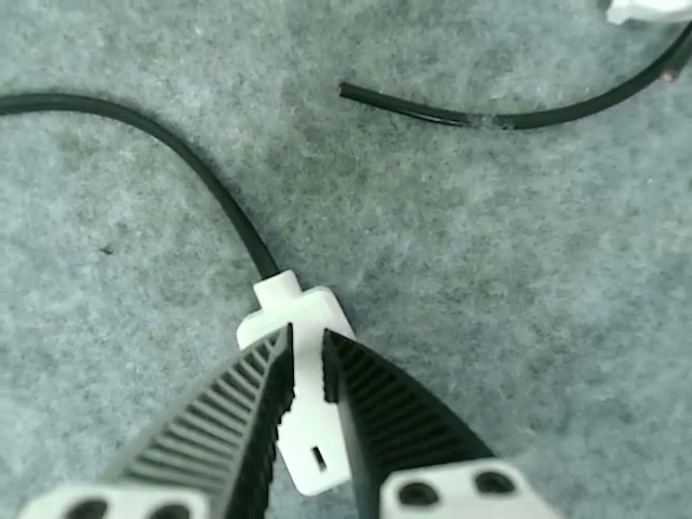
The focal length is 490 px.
- So is the point at (657, 106) further from the camera than 6 centimeters, would you say? Reply YES or NO.
- YES.
- How far is the point at (353, 370) from where the picture was taken (cm)? No need to be exact.
- 11 centimeters.
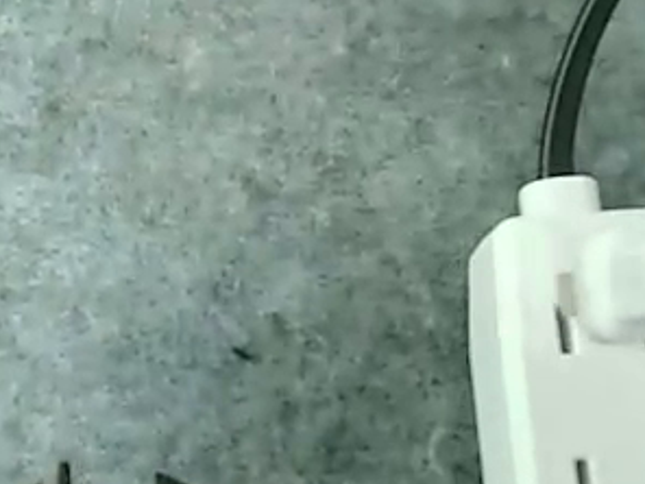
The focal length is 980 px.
- So is the point at (458, 184) further from the camera than 30 centimeters, would you say? Reply YES or NO.
- NO.
- How far is the white outlet block at (602, 437) from where the picture was taken (cm)? No need to be exact.
- 13 centimeters.
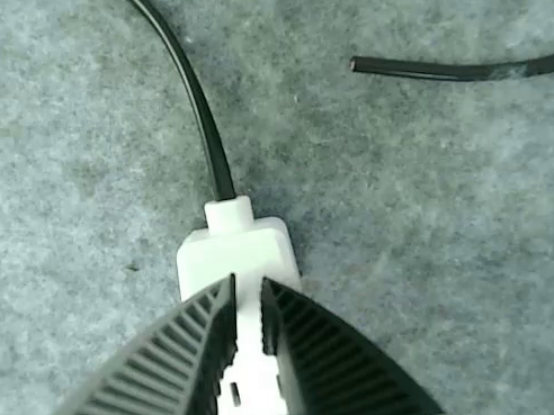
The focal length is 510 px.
- So is the point at (216, 300) further from the camera than 20 centimeters, would you say? Reply YES or NO.
- NO.
- How far is the point at (489, 281) from where the picture was taken (cm)? No need to be exact.
- 13 centimeters.
